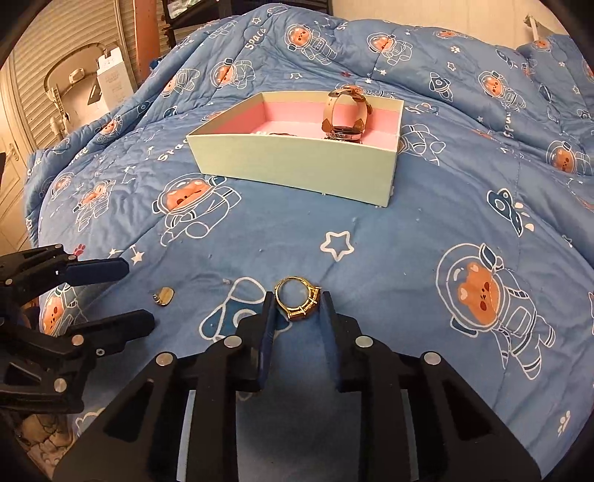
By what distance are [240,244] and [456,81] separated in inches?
19.52

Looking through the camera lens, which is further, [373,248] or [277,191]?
[277,191]

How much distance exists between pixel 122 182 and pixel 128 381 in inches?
10.62

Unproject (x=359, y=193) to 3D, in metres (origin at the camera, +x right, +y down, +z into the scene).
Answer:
(0.047, -0.035, 0.164)

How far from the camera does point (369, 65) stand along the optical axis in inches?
14.21

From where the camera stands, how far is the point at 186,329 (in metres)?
0.11

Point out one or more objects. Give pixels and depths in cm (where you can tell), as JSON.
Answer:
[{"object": "stud", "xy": [165, 295], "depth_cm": 12.7}, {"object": "quilt", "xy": [408, 229], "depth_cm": 14.5}, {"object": "gold ring", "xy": [297, 298]}]

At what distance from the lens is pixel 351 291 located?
0.12 meters

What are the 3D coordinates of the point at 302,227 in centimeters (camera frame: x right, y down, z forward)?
(0.4, -0.8, 15.6)

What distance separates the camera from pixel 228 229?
162mm

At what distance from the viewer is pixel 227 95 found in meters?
0.42

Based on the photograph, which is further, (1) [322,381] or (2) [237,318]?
(2) [237,318]

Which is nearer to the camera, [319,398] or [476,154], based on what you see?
[319,398]

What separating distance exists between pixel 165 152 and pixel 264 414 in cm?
34.0

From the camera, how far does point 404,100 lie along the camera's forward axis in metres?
0.35

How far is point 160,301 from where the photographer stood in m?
0.12

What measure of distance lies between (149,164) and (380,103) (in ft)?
1.04

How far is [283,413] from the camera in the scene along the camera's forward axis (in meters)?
0.08
